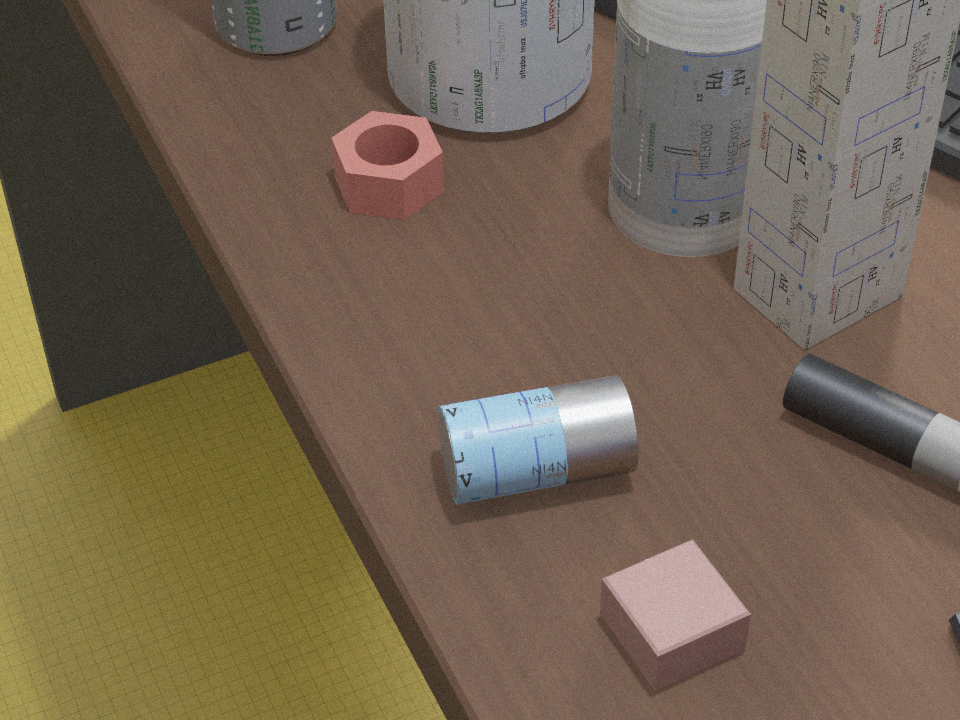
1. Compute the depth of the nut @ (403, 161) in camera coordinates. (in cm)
From the look of it, the nut @ (403, 161) is 75 cm from the camera.
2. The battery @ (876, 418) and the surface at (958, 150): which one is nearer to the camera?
Of the two, the battery @ (876, 418) and the surface at (958, 150), the one nearest the camera is the battery @ (876, 418).
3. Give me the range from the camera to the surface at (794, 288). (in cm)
The depth of the surface at (794, 288) is 66 cm.
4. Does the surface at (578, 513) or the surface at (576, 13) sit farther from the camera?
From the camera's viewpoint, the farther of the surface at (578, 513) and the surface at (576, 13) is the surface at (576, 13).
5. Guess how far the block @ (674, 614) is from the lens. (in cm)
From the viewpoint of this photo, the block @ (674, 614) is 57 cm away.
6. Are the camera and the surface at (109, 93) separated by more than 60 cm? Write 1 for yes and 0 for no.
1
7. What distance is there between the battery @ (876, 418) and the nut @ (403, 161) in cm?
Going straight from the battery @ (876, 418) to the nut @ (403, 161) covers 23 cm.
